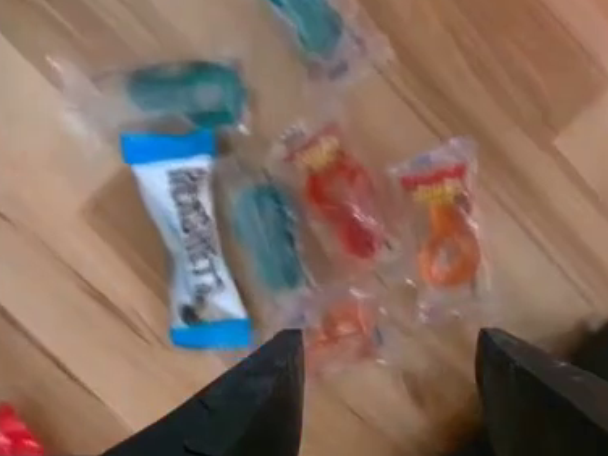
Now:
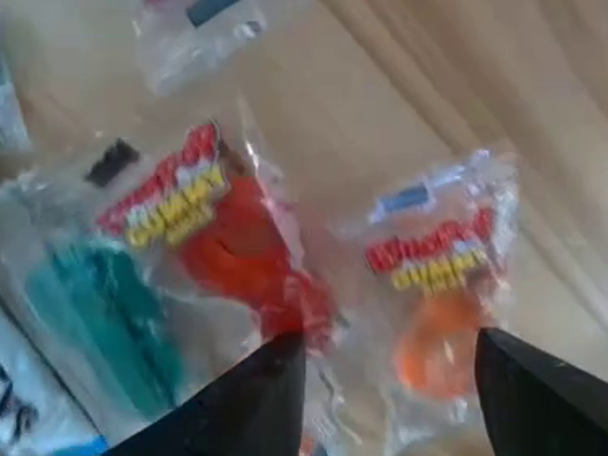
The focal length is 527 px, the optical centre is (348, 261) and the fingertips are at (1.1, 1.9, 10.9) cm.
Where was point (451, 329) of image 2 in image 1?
[447, 238]
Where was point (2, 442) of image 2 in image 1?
[208, 288]
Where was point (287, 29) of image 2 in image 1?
[364, 85]
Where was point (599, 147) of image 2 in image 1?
[518, 142]
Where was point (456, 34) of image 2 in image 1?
[439, 86]
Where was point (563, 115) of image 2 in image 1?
[497, 125]
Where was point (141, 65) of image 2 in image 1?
[307, 98]
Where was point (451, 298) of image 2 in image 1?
[445, 210]
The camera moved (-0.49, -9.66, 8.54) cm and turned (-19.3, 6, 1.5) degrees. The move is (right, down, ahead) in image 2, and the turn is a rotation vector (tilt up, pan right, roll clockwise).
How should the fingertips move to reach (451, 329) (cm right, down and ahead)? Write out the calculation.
Match in image 1: (447, 238)
Lens distortion: small
With the camera's turn undone = (447, 238) rotated by (19.3, -6, -1.5) degrees = (392, 50)
Disparity in y = 50 - 329 = -279 px
Pixels from centre = 50 - 261 = -211 px
Depth = (focal length * move down - pixels from centre * move ahead) / disparity = (527 * (-9.66) - (-211) * 8.54) / (-279) = (-5090.82 - (-1801.94)) / (-279) = -3288.88 / (-279) = 11.8 cm
Right of the camera = (x - centre x) * depth / focal length = (451 - 348) * 11.8 / 527 = 2.3 cm
Down from the camera = (y - centre y) * depth / focal length = (329 - 261) * 11.8 / 527 = 1.5 cm
Offset = (right, down, depth) - fingertips = (2.3, 1.5, 11.8) - (1.1, 1.9, 10.9) = (1.2, -0.4, 0.9) cm
Is that point where the fingertips would close? maybe
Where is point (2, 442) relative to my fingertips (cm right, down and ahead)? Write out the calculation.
Match in image 1: (208, 288)
Lens distortion: small
With the camera's turn undone = (208, 288) rotated by (19.3, -6, -1.5) degrees = (138, 109)
Disparity in y = 109 - 442 = -333 px
Pixels from centre = 109 - 261 = -152 px
Depth = (focal length * move down - pixels from centre * move ahead) / disparity = (527 * (-9.66) - (-152) * 8.54) / (-333) = (-5090.82 - (-1298.08)) / (-333) = -3792.74 / (-333) = 11.4 cm
Right of the camera = (x - centre x) * depth / focal length = (2 - 348) * 11.4 / 527 = -7.5 cm
Down from the camera = (y - centre y) * depth / focal length = (442 - 261) * 11.4 / 527 = 3.9 cm
Offset = (right, down, depth) - fingertips = (-7.5, 3.9, 11.4) - (1.1, 1.9, 10.9) = (-8.6, 2.0, 0.5) cm
Is that point where the fingertips would close? no
